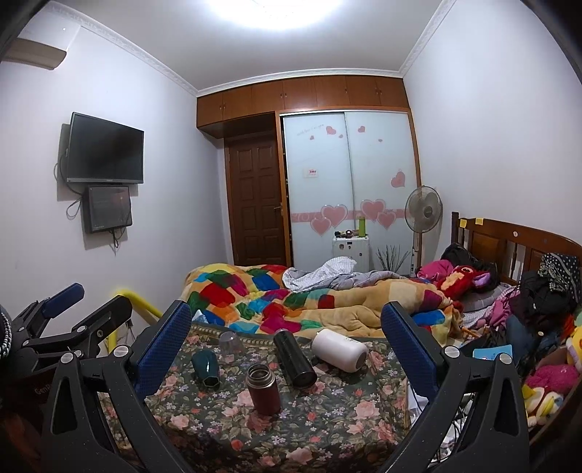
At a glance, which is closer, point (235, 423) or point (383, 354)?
point (235, 423)

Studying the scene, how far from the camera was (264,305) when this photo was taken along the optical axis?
3.499 feet

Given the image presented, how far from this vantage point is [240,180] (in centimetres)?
300.5

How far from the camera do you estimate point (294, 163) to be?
90.33 inches

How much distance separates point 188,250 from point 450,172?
2.58 m

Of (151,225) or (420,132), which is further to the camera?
(420,132)

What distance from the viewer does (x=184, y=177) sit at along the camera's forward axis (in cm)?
214.9

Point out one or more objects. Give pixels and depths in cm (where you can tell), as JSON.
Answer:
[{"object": "floral tablecloth", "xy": [327, 411], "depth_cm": 36.3}, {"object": "clear glass", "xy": [230, 343]}, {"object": "dark red flask", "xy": [263, 388], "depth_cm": 34.6}, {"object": "black flask", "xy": [294, 358], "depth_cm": 48.1}, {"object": "white bottle", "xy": [339, 349], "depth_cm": 47.4}, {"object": "dark teal cup", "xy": [204, 367], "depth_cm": 46.3}]

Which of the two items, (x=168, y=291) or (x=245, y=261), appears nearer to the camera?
(x=168, y=291)

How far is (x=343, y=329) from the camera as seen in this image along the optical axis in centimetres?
81.2

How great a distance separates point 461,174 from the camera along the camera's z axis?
4.108ft

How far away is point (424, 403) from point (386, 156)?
231.1cm

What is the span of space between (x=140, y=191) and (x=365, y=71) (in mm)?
2588

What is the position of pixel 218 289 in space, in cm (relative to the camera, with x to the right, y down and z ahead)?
(-32.0, 24.0, 105.1)

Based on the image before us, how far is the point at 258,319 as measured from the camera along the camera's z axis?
97.8 centimetres

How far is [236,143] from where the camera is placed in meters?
2.93

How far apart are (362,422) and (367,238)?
1806 millimetres

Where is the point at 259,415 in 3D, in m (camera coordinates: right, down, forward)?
(-0.051, 0.370, 0.368)
